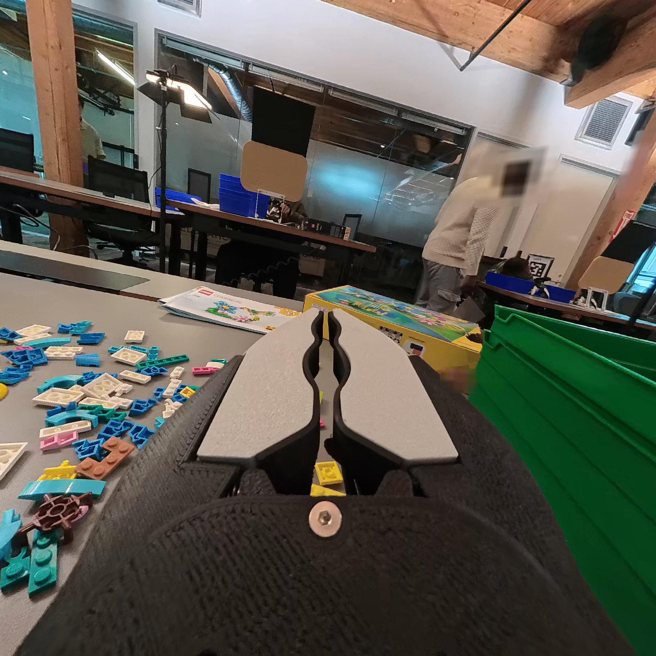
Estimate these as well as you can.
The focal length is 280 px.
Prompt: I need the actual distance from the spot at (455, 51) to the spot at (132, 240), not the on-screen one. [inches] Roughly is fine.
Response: about 157 in

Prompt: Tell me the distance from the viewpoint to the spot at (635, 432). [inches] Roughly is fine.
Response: about 5 in

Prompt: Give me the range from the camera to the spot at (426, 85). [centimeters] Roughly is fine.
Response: about 322 cm

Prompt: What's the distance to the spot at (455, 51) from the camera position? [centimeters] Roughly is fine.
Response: about 311 cm

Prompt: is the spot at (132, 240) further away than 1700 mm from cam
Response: yes

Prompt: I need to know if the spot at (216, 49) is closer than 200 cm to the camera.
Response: no

